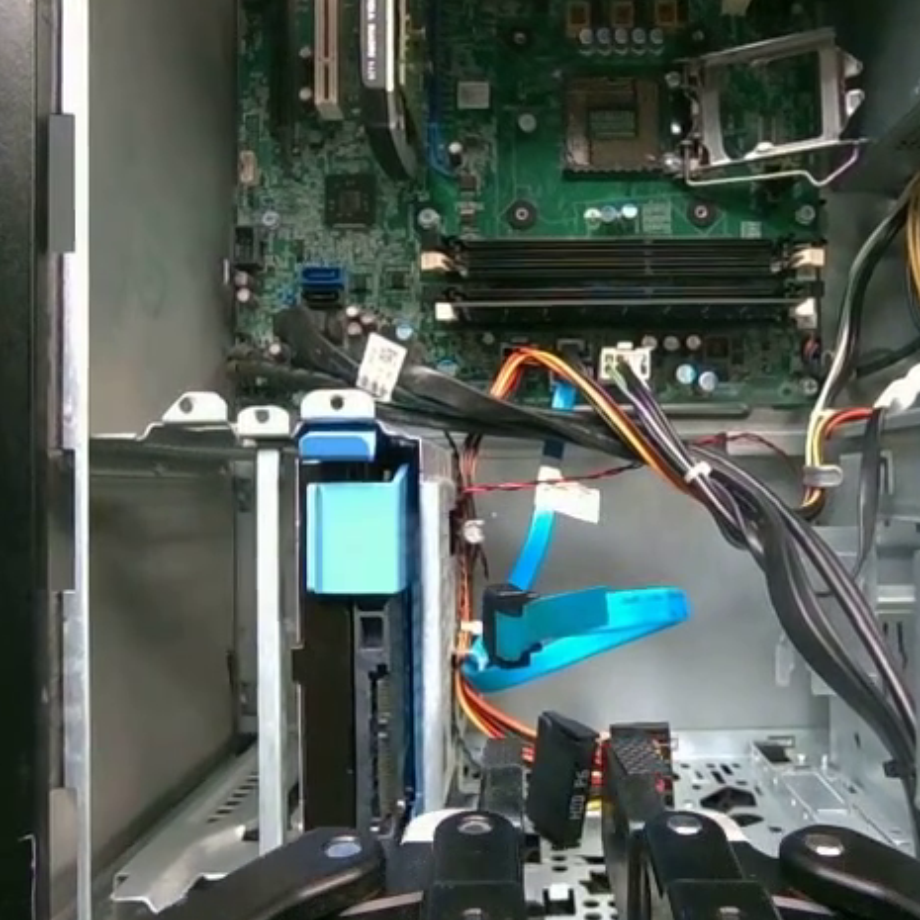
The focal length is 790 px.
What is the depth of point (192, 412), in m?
0.18
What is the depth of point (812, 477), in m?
0.30
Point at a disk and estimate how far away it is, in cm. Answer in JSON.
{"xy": [355, 681], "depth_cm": 18.9}
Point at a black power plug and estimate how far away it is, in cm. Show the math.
Location: (560, 766)
Edges: (550, 840), (570, 719)
Size in pixels = √((570 − 550)² + (840 − 719)²) = 123 px
Physical size ≈ 2.5 cm
Depth = focal length × physical size / size in pixels = 790 × 2.5 / 123 = 16.1 cm
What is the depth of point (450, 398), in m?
0.26
